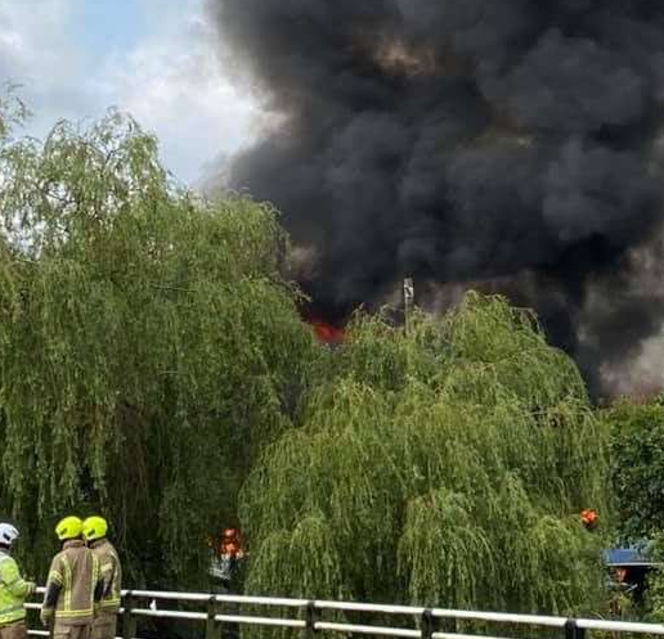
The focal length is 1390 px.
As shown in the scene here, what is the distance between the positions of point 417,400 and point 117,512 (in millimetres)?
4214

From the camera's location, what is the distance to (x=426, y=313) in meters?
18.9

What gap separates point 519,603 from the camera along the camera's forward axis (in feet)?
48.8

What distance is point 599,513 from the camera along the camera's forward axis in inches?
652

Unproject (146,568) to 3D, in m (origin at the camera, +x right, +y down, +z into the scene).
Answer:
(-2.37, 3.18, 17.78)

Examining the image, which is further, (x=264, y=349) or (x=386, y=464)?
(x=264, y=349)

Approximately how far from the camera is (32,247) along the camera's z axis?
57.1ft

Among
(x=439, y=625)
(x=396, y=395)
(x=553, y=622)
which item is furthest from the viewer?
(x=396, y=395)

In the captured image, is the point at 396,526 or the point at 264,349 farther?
the point at 264,349

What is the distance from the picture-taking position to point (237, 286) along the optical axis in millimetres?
18733

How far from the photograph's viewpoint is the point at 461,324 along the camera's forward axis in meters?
18.6

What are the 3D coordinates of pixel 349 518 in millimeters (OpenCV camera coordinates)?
(189, 2165, 15108)

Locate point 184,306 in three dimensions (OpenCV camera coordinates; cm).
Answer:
(-189, -16, 1787)

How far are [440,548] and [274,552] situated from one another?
185 cm

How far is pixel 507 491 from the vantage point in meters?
15.4

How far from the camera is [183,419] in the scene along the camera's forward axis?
17.6 meters

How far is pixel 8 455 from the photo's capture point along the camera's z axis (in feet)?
53.1

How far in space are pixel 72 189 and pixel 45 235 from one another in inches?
27.8

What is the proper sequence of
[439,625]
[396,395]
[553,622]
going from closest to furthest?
[553,622] < [439,625] < [396,395]

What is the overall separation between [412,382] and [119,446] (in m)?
3.67

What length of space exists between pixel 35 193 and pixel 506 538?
7.35 metres

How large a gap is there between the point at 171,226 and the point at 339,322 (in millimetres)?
6616

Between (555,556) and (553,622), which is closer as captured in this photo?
(553,622)
